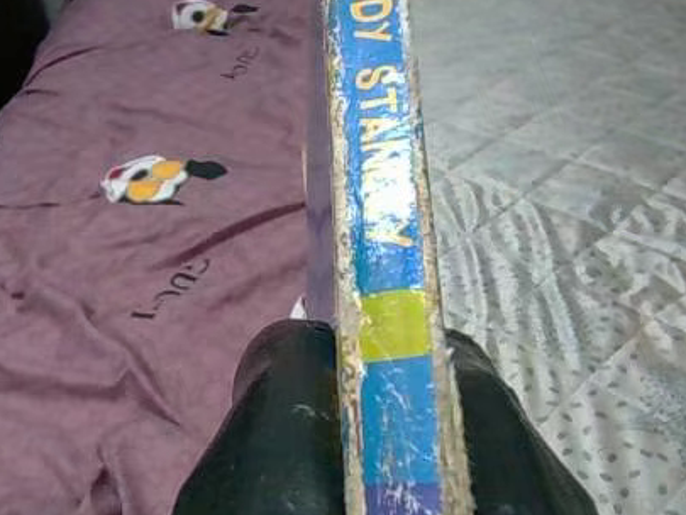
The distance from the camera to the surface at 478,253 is 26.6 in.
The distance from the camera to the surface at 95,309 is 23.5 in.
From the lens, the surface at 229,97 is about 36.4 in away.
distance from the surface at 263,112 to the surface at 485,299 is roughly 16.1 in
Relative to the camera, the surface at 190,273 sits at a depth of 25.0 in.
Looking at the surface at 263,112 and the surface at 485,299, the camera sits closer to the surface at 485,299.
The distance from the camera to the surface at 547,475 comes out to 2.6 in.
